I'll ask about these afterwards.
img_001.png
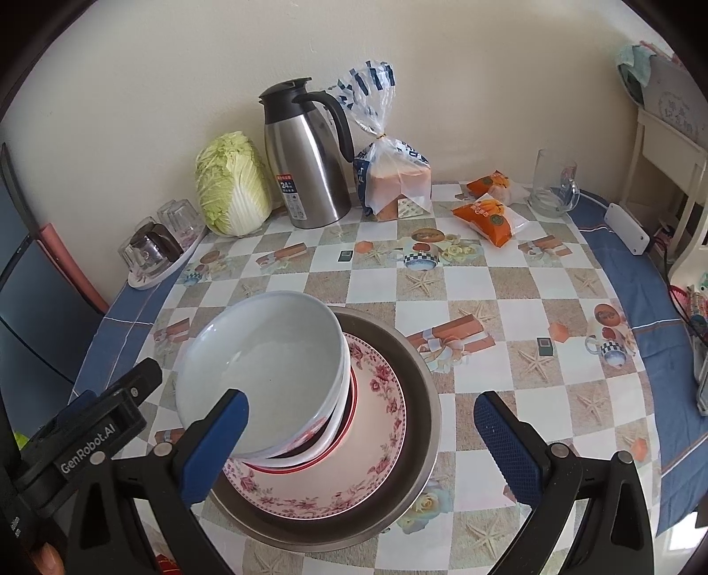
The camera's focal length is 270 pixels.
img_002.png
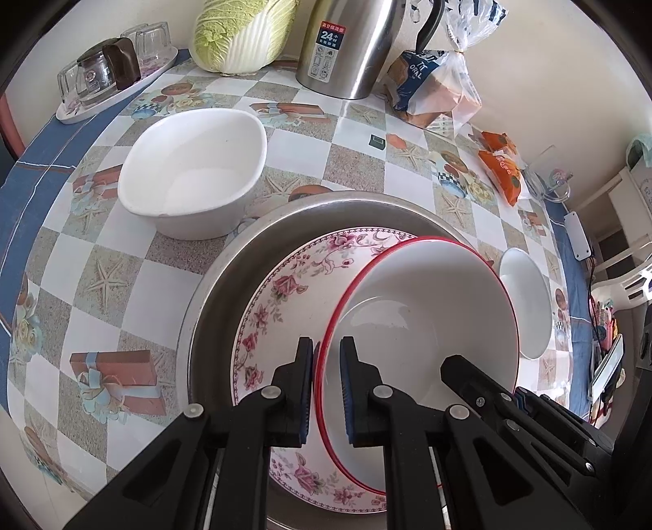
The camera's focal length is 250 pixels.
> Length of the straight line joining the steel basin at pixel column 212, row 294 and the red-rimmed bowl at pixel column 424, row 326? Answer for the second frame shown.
The 3D distance between the steel basin at pixel column 212, row 294 and the red-rimmed bowl at pixel column 424, row 326 comes to 129 millimeters.
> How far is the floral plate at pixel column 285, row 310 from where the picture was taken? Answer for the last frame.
The scene depth at the floral plate at pixel column 285, row 310 is 144 millimeters.
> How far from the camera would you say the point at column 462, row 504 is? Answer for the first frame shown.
The distance from the camera to the point at column 462, row 504 is 190 millimeters.
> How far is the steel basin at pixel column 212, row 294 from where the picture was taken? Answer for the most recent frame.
The camera is separated from the steel basin at pixel column 212, row 294 by 118 millimeters.
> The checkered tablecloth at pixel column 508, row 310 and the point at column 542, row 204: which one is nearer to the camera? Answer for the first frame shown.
When the checkered tablecloth at pixel column 508, row 310 and the point at column 542, row 204 are compared by distance to the camera, the closer is the checkered tablecloth at pixel column 508, row 310.
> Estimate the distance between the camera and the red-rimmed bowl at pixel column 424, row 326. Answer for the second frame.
The camera's distance to the red-rimmed bowl at pixel column 424, row 326 comes out to 152 millimeters.
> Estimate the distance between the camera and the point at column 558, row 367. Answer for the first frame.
Looking through the camera, the point at column 558, row 367 is about 246 millimeters away.
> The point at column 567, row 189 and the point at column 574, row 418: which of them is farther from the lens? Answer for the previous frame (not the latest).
Seen from the camera, of the point at column 567, row 189 and the point at column 574, row 418 the further one is the point at column 567, row 189.
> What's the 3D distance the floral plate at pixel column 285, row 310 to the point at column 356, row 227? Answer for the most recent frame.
The segment joining the floral plate at pixel column 285, row 310 and the point at column 356, row 227 has a length of 66 millimeters.
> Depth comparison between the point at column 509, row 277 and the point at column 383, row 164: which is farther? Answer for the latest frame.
Of the point at column 509, row 277 and the point at column 383, row 164, the one sitting further away is the point at column 383, row 164.
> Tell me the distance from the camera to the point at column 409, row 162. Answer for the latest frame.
Measured from the camera, the point at column 409, row 162 is 278 millimeters away.
